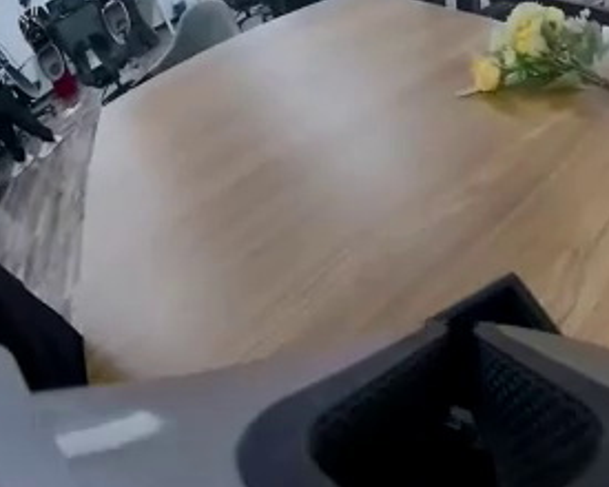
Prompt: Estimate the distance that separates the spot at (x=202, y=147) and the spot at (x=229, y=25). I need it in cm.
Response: They're about 109.6 cm apart.

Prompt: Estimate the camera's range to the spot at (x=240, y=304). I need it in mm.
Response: Maybe 329 mm.

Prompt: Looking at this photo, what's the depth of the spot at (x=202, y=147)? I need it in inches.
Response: Its depth is about 20.5 in.

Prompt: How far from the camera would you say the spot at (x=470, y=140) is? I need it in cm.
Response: Roughly 32.1 cm.

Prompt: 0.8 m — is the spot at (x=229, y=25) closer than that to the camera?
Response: Nope.

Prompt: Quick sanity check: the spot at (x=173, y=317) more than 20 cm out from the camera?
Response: Yep.

